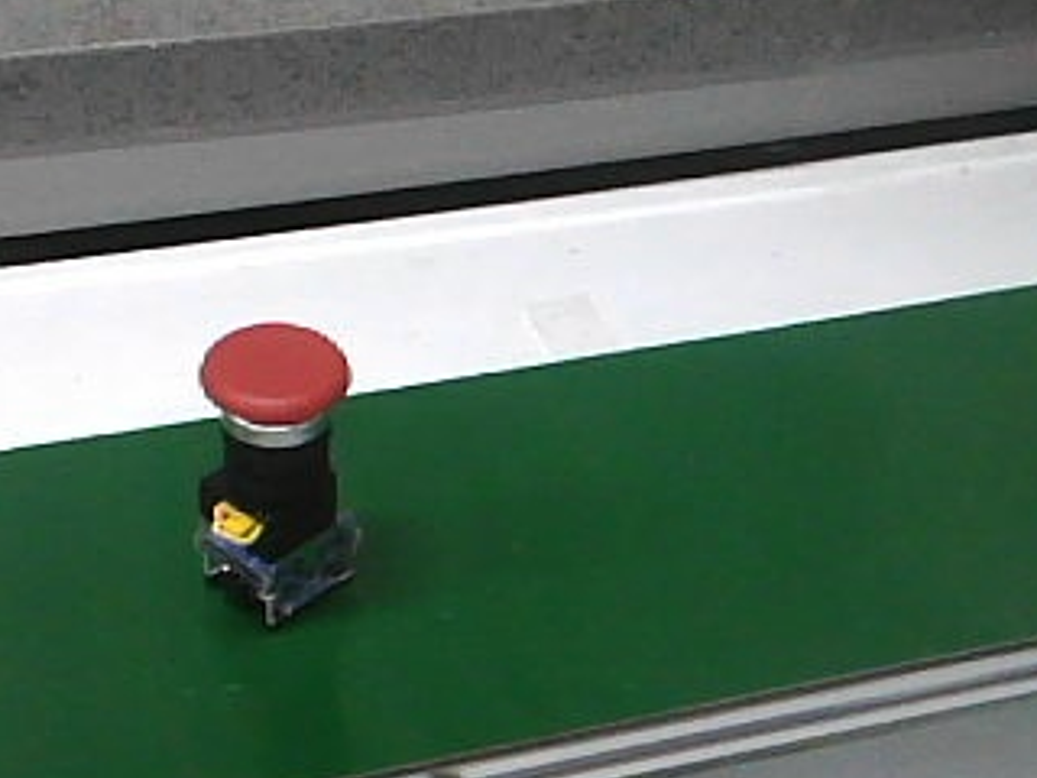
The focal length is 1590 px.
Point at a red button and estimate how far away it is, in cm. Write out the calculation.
Pixel: (273, 377)
Opposite edges: (202, 374), (348, 374)
Span in pixels = 348 - 202 = 146 px
True span ≈ 3.6 cm
Depth = focal length × true span / span in pixels = 1590 × 3.6 / 146 = 39.2 cm
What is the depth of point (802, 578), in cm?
44.9
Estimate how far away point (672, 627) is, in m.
0.434
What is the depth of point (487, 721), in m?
0.411
